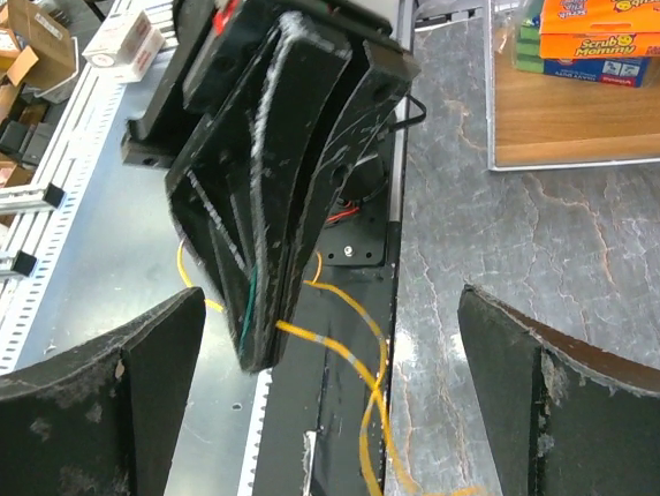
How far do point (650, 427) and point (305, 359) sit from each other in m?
0.384

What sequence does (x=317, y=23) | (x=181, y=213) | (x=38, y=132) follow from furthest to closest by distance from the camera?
(x=38, y=132)
(x=181, y=213)
(x=317, y=23)

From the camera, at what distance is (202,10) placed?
5.51 inches

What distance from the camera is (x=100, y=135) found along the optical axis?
0.696 metres

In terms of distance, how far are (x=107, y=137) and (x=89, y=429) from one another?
27.82 inches

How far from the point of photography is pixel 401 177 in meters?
0.484

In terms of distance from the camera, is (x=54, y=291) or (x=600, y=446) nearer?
(x=600, y=446)

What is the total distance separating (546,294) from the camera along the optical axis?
38.5cm

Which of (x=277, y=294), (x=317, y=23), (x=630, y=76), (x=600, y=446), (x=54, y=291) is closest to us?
(x=600, y=446)

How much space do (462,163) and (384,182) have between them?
0.084m

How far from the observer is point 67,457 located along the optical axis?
0.244 ft

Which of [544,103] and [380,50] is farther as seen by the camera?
[544,103]

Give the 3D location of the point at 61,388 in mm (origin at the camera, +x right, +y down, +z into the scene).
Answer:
(-45, 23, 75)

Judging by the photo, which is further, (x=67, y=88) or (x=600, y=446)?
(x=67, y=88)

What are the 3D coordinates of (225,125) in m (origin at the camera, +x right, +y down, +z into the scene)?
(-0.036, -0.042, 0.154)

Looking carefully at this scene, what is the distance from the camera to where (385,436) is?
380 mm

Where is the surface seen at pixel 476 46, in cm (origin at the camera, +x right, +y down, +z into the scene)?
(17.5, -24.0, 53.0)

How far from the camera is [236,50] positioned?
0.429ft

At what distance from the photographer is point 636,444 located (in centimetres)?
6.3

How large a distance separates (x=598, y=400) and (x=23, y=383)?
0.315ft

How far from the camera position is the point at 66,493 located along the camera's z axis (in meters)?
0.075

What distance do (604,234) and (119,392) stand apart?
414 mm

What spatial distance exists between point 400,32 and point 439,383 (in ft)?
1.449
